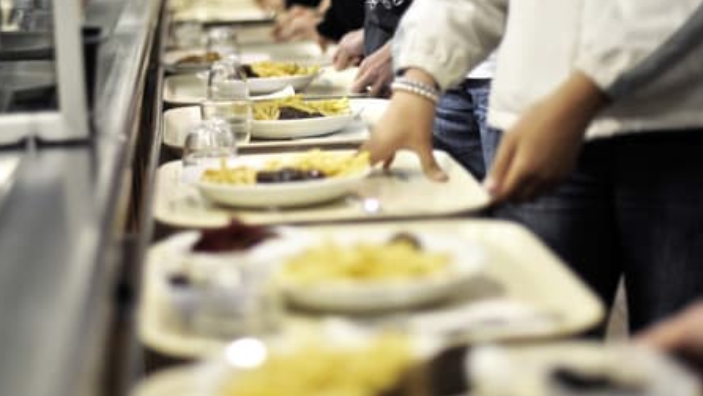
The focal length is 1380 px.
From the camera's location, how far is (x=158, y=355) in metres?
2.90

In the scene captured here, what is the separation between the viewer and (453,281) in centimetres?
148

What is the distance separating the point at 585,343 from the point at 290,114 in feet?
4.87

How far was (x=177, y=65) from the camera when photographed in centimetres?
390

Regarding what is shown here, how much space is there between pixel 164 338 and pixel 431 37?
100 cm

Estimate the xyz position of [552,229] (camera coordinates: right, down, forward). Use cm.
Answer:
(31, 5, 215)

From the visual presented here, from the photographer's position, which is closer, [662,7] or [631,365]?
[631,365]

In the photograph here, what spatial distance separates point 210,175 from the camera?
6.93ft

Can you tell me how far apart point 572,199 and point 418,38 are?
0.37 meters

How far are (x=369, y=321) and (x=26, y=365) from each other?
46 centimetres

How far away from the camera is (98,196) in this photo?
1659mm

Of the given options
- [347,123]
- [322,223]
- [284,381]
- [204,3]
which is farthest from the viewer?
[204,3]

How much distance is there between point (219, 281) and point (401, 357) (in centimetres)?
27

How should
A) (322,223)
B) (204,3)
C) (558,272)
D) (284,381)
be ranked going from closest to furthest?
(284,381) → (558,272) → (322,223) → (204,3)

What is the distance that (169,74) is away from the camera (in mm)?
3915

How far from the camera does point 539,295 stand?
5.10ft

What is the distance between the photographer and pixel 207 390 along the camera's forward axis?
1179 millimetres

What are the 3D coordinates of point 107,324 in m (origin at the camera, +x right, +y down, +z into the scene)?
(-0.24, 0.13, 1.37)

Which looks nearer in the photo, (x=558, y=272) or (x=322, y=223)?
(x=558, y=272)

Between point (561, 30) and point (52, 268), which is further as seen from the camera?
point (561, 30)

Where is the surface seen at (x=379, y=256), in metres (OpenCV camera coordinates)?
(0.03, 0.07, 1.57)

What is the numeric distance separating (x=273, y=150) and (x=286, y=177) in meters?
0.51

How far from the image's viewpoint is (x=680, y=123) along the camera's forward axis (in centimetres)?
198
